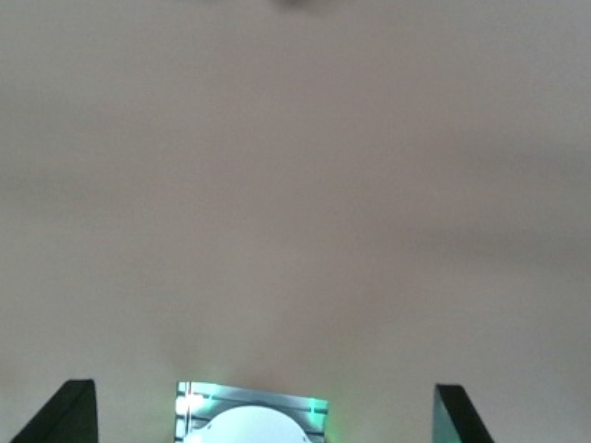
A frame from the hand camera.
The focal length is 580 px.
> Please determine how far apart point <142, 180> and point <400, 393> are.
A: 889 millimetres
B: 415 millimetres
B
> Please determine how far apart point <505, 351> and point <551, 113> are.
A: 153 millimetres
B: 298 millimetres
B
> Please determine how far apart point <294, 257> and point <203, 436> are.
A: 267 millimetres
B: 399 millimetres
A
